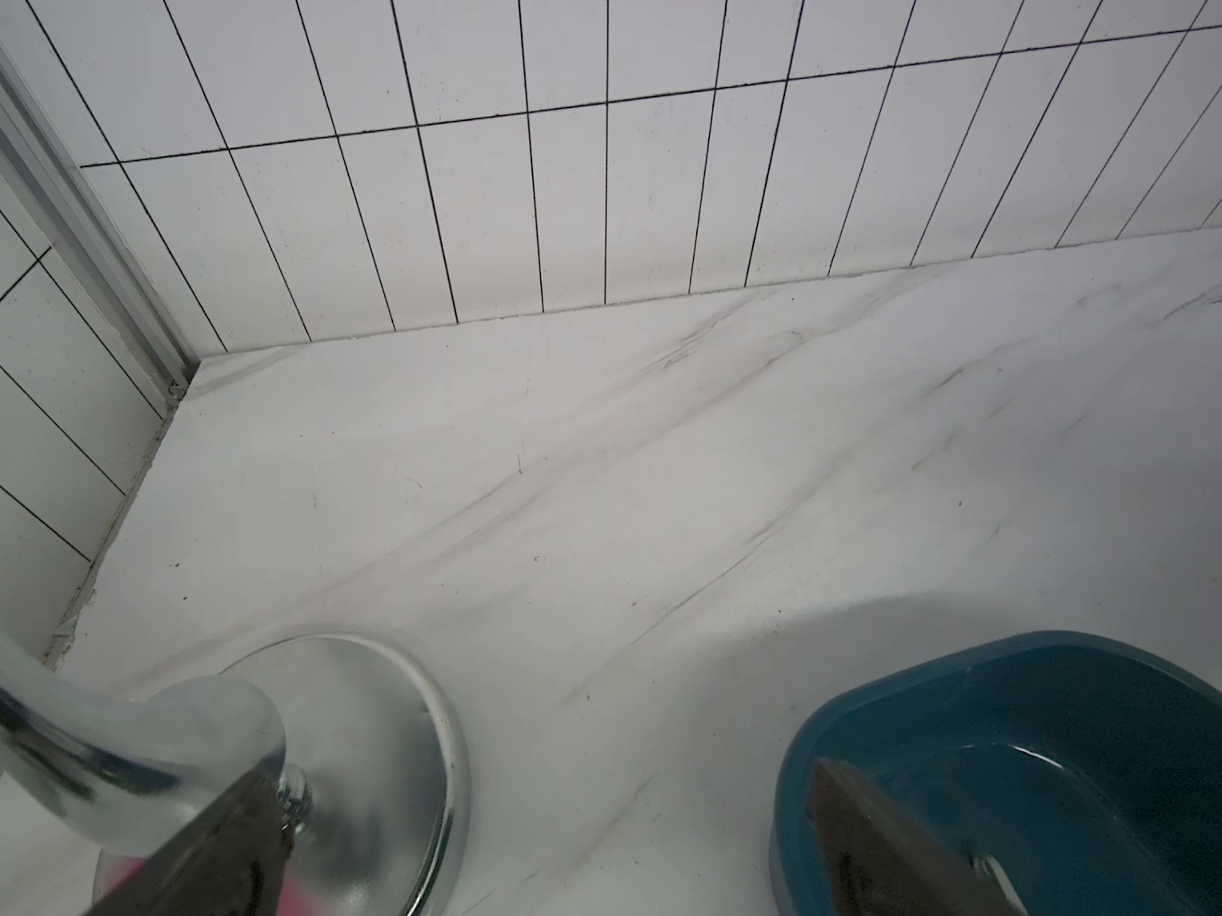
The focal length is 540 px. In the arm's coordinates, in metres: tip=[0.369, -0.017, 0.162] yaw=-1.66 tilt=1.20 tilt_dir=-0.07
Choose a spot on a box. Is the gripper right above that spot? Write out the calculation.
Box: pixel (902, 691)
Where the gripper would land: (555, 901)
Error right in the image ~ 0.130 m
Error up in the image ~ 0.052 m
Image right, in the arm's axes = (cos(yaw), sin(yaw)) = (cos(-1.66), sin(-1.66)) = (-0.089, -0.996)
Image up, in the arm's axes = (-sin(yaw), cos(yaw)) = (0.996, -0.089)
Move = error right * image right + error up * image up = 0.130 * (-0.089, -0.996) + 0.052 * (0.996, -0.089) = (0.040, -0.134) m
Target = tip + move = (0.369, -0.017) + (0.040, -0.134) = (0.409, -0.151) m
Length of the move = sqrt(0.040**2 + (-0.134)**2) = 0.140 m
Lined up (within 0.02 m)? 0.140 >= 0.02, so no
